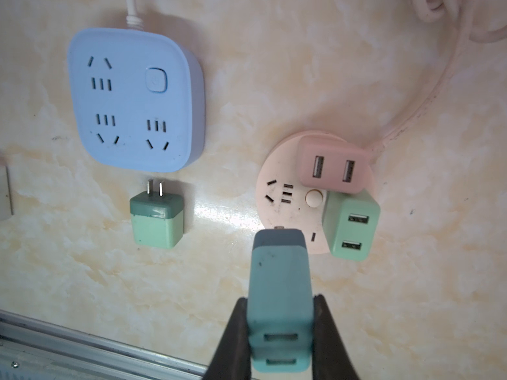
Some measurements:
Left/right direction to push the light green plug at (x=157, y=212) to the teal plug at (x=279, y=312): right.
In the image, the pink plug at (x=333, y=163) is, relative to the light green plug at (x=157, y=212), on the right.
In terms of distance from the viewer, the teal plug at (x=279, y=312) is, compared with the pink plug at (x=333, y=163), closer.
In distance from the camera, the light green plug at (x=157, y=212) compared with the pink plug at (x=333, y=163) is farther.
Vertical direction in the photo, the teal plug at (x=279, y=312) to the light green plug at (x=157, y=212): up.
